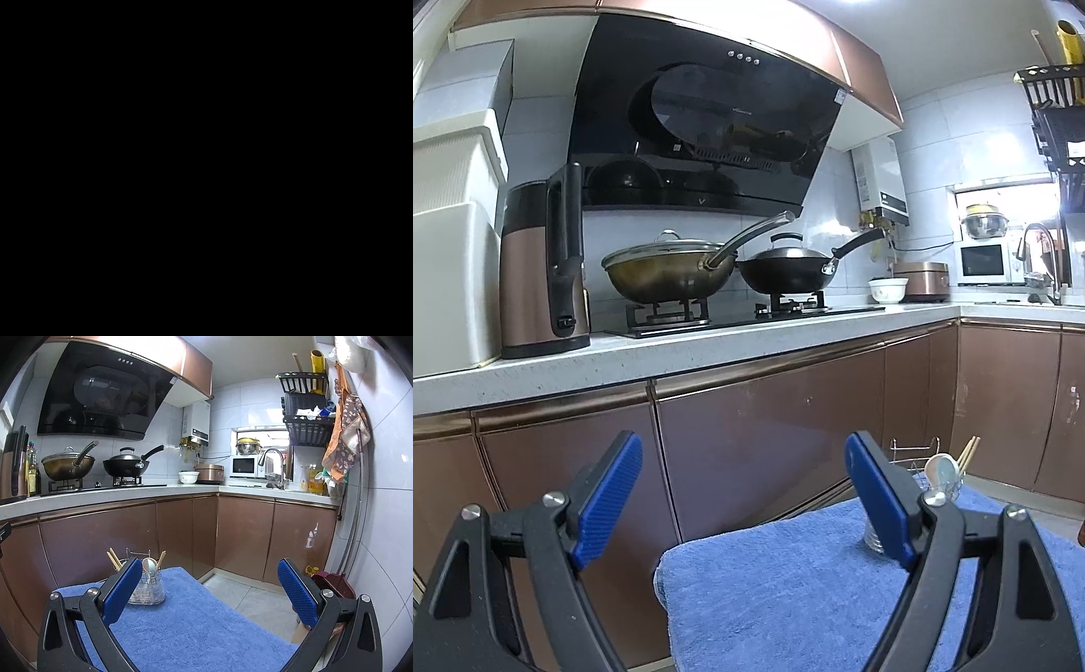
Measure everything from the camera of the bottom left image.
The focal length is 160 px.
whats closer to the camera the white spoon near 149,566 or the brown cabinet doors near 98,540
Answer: The white spoon, by the look of it.
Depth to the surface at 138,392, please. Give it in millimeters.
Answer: About 732 mm.
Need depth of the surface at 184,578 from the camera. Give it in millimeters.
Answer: Approximately 588 mm.
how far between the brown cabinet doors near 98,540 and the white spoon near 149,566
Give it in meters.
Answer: Roughly 0.278 m.
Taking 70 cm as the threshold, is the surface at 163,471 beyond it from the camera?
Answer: Yes.
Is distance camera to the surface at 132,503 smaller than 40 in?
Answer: Yes.
